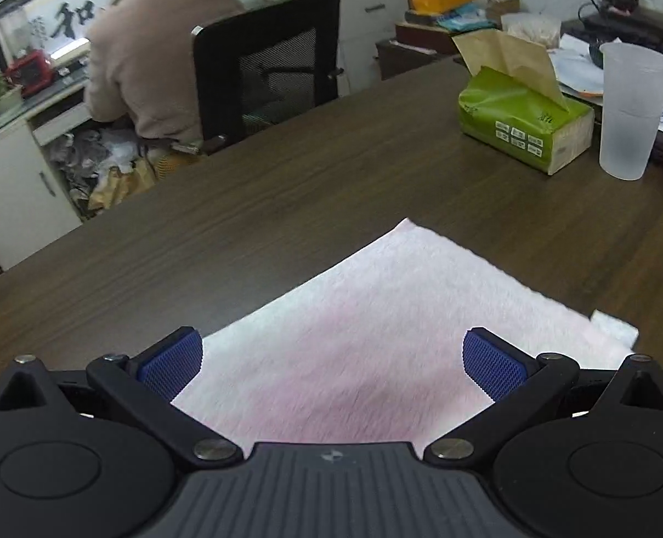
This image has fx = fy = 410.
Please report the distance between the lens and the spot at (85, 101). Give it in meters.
0.912
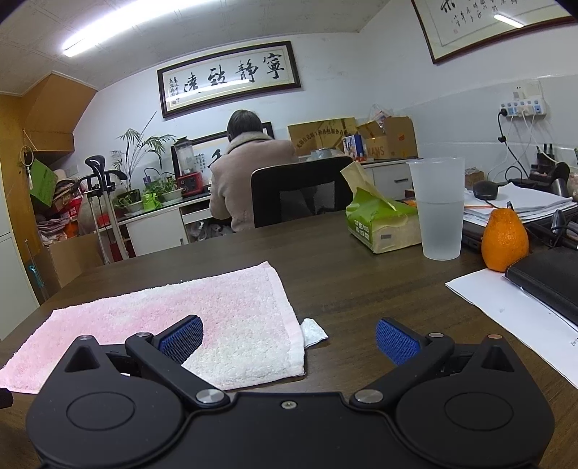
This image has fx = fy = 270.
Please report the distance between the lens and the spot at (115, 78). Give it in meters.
1.601
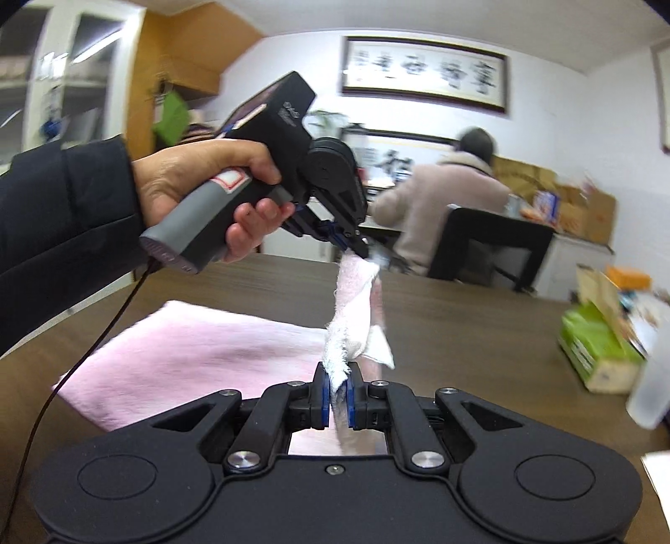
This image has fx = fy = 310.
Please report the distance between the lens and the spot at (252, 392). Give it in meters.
0.279
